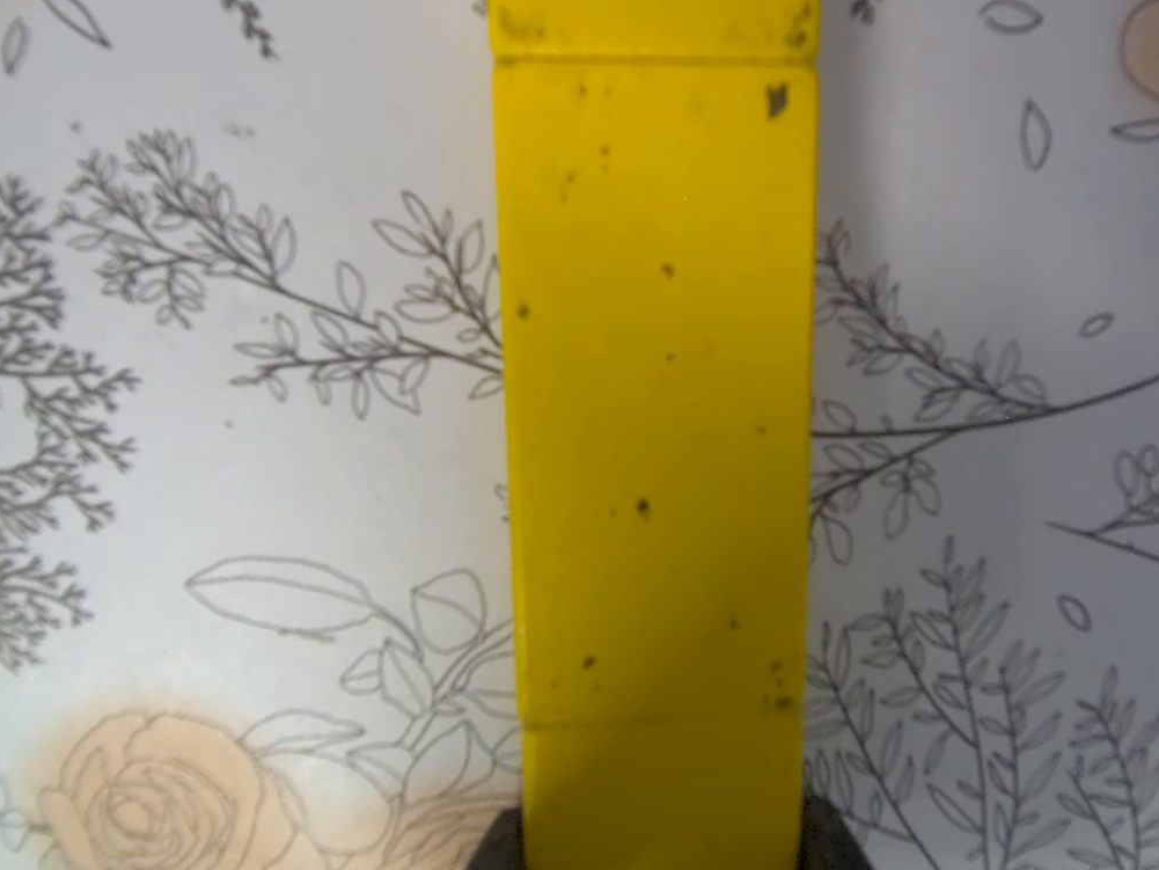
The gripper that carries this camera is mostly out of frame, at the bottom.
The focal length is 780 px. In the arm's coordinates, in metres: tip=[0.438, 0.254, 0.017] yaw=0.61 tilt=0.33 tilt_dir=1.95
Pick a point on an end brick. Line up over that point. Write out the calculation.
End brick: pixel (658, 389)
Going straight down, the gripper lands at: (660, 847)
Gap right in the picture ≈ -0.001 m
Gap up in the picture ≈ 0.054 m
Picture right, in the arm's axes = (cos(yaw), sin(yaw)) = (cos(0.61), sin(0.61)) = (0.820, 0.573)
Picture up, in the arm's axes = (-sin(yaw), cos(yaw)) = (-0.573, 0.820)
Move = gap right × picture right + gap up × picture up = -0.001 × (0.820, 0.573) + 0.054 × (-0.573, 0.820) = (-0.032, 0.044) m
Goal = tip + move = (0.438, 0.254) + (-0.032, 0.044) = (0.406, 0.298) m
Distance to move = √((-0.032)² + 0.044²) = 0.054 m
Lined up before the move (within 0.02 m)? 0.054 ≥ 0.02, so no
